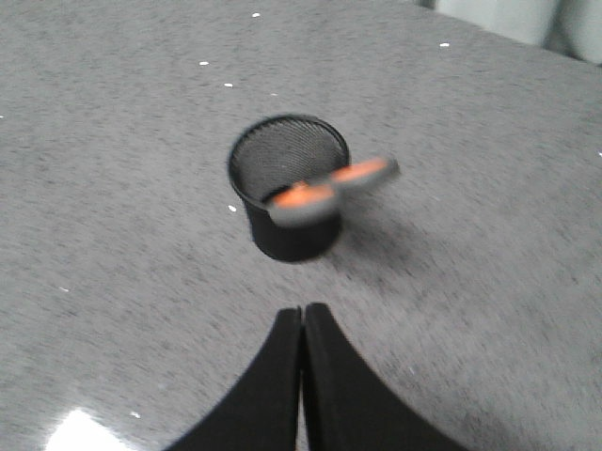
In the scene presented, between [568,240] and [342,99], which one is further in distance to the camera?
[342,99]

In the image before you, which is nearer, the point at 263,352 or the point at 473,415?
the point at 263,352

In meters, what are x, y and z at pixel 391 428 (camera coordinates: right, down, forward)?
(0.012, 0.030, 0.064)

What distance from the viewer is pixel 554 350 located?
35.4 centimetres

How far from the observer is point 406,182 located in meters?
0.438

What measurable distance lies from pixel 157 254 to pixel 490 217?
0.299 metres

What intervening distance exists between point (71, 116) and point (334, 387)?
508 mm

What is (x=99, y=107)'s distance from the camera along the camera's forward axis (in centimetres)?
50.2

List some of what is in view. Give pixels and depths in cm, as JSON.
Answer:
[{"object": "bucket", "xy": [288, 155], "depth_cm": 38.3}]

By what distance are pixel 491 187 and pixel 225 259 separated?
9.99 inches

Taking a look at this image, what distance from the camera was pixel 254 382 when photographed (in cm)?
7.9

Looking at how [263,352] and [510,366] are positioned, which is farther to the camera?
[510,366]

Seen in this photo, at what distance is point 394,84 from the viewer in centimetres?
50.3

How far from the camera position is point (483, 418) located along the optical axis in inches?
13.06

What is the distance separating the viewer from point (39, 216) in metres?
0.433

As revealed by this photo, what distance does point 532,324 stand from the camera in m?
0.365

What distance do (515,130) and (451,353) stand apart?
0.791 feet

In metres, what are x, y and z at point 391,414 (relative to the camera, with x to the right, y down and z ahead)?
(0.013, 0.029, 0.068)
